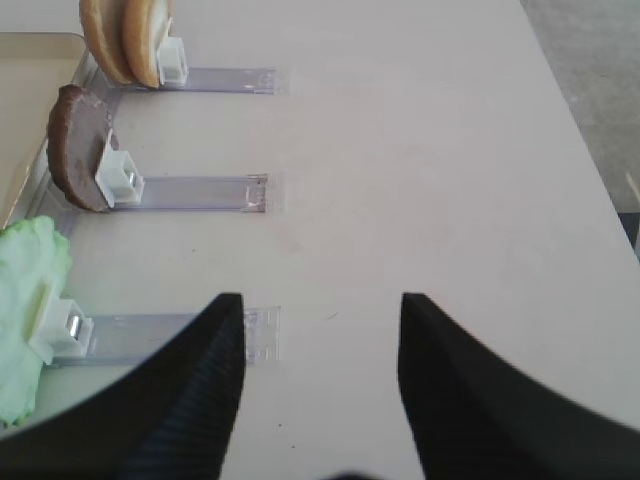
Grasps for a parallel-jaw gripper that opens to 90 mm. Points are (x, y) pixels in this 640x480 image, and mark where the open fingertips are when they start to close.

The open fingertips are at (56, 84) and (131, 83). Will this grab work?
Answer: No

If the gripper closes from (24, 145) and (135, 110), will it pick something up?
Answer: Yes

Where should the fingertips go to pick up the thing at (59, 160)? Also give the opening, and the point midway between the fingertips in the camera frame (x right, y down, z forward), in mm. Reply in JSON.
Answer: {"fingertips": [[36, 132], [123, 137]], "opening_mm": 61, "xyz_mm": [-173, -64, 349]}

